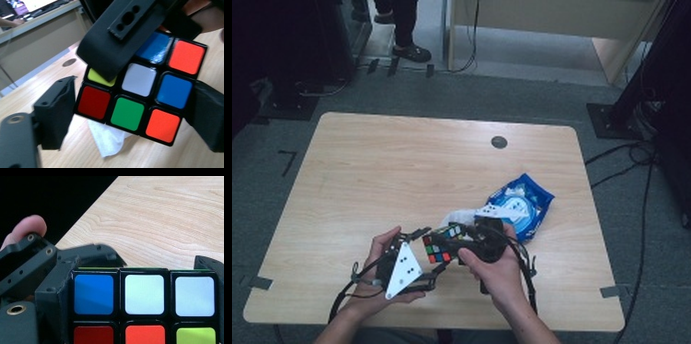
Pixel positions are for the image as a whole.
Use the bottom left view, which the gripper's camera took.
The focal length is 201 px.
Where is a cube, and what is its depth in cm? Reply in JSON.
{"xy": [143, 295], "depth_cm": 8.1}
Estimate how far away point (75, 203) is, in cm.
100.6
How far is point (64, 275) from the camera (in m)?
0.08
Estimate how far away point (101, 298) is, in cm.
7.9
